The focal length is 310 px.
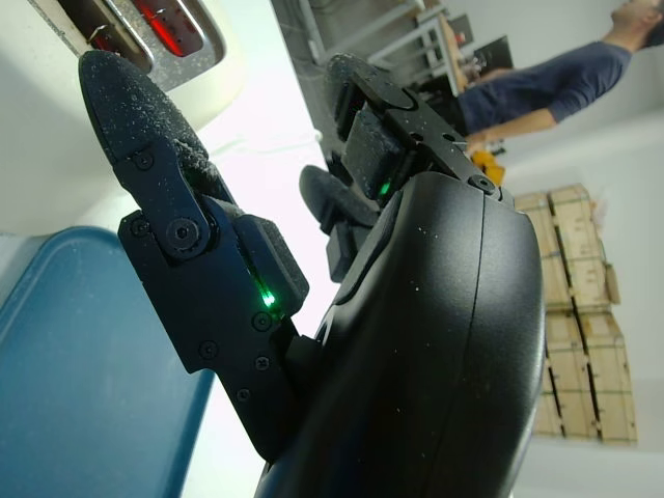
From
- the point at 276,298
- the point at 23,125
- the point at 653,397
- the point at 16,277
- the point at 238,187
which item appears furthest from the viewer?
the point at 653,397

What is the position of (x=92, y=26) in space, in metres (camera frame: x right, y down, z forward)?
(-0.097, -0.093, 0.130)

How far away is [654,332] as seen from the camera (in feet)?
8.031

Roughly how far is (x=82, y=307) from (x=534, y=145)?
11.572 ft

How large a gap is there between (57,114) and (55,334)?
6.61 inches

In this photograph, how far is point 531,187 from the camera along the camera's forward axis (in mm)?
2863

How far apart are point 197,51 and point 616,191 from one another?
3504 millimetres

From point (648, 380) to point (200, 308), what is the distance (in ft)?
12.453

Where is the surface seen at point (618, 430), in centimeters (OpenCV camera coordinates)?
(246.1, 154.1, 247.0)

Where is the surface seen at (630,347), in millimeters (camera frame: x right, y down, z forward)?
(2574, 862, 2519)

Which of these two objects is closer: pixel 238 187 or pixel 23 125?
pixel 23 125

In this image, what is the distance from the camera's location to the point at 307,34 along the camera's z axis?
2208mm

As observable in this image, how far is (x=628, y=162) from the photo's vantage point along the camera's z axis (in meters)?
2.518

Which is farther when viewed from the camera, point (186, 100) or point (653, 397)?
point (653, 397)

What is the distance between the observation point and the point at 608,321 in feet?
8.078

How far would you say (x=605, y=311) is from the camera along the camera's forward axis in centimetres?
251.4

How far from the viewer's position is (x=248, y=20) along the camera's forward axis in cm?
45.8

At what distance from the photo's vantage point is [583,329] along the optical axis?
250.8 cm

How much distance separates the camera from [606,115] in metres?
2.595

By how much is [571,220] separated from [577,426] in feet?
5.809

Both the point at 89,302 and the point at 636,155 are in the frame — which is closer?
the point at 89,302

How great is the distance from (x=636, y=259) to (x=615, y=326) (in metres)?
0.582

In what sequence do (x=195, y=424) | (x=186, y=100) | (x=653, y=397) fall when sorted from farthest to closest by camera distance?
(x=653, y=397) > (x=195, y=424) > (x=186, y=100)
